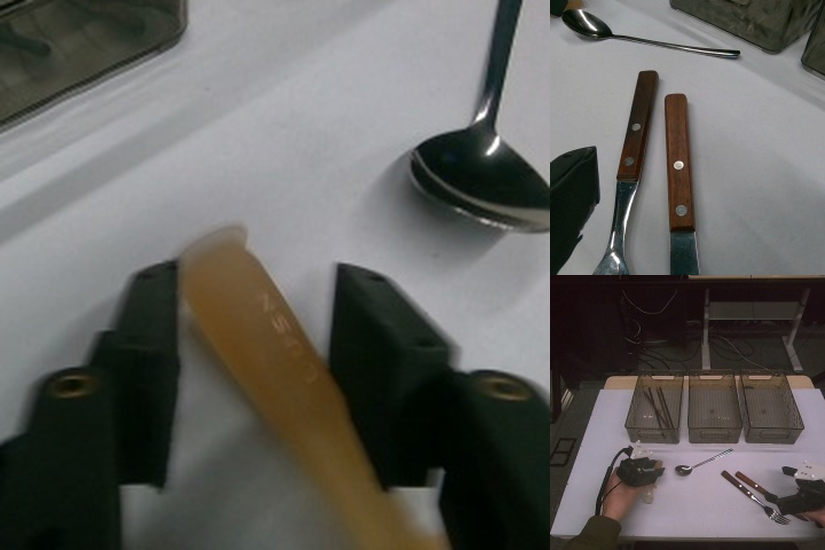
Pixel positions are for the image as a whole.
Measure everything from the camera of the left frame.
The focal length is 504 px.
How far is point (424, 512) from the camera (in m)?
0.082
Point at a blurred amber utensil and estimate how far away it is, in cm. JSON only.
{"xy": [278, 352], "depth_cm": 9.0}
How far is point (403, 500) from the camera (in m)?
0.082
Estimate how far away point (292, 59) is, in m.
0.154
